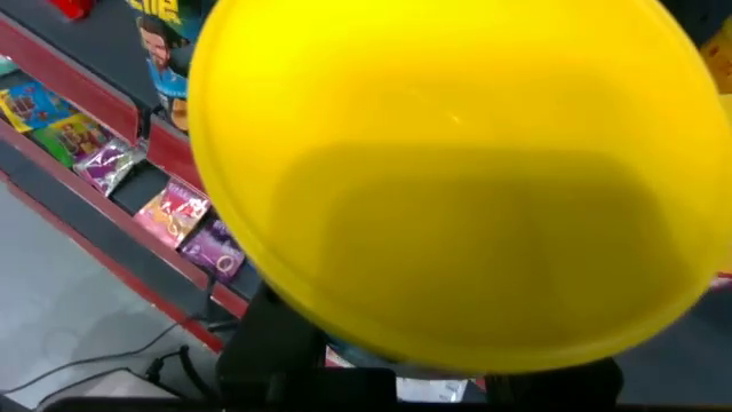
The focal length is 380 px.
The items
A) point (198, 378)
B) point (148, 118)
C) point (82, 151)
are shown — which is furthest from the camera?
point (198, 378)

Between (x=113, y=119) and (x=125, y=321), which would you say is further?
(x=125, y=321)

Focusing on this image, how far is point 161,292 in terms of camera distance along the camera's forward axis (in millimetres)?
1061

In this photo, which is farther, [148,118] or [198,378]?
[198,378]

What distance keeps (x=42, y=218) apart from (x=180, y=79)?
1.272 meters

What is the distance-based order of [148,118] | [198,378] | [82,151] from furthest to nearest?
[198,378]
[82,151]
[148,118]

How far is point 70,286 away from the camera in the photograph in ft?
3.718

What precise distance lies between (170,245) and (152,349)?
52.9 centimetres

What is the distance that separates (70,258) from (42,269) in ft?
0.249

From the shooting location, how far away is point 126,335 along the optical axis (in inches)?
42.74

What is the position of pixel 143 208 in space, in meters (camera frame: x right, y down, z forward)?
(-0.439, 0.001, 0.753)

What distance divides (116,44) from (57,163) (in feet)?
1.754

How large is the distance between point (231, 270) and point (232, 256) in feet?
0.088

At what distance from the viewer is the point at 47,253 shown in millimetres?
1172

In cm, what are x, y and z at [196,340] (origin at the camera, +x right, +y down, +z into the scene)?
(-48.0, 38.0, 108.6)

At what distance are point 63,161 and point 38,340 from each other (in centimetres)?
61.7

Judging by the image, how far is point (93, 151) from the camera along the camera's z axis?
0.794m

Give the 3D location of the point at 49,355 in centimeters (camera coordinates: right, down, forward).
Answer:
(-86.7, 40.6, 104.7)

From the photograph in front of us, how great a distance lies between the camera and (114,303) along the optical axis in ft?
3.680

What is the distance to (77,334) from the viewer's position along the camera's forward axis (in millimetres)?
1076

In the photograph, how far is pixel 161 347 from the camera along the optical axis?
1.078 metres

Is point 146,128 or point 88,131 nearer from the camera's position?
point 146,128

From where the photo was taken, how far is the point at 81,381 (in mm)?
1017
